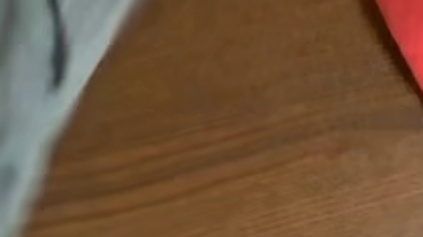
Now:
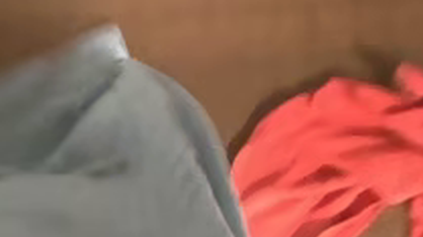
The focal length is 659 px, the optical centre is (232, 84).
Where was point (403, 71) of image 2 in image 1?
out of view
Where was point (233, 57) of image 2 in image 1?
out of view
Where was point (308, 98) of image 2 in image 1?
out of view
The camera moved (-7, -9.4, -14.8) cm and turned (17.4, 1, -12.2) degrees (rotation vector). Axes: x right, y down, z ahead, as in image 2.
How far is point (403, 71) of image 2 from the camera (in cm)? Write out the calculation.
Same point in image 1: out of view, so can't triangulate
Estimated depth: about 48.9 cm
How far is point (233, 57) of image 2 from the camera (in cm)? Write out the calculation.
Same point in image 1: out of view, so can't triangulate
Estimated depth: about 53.1 cm
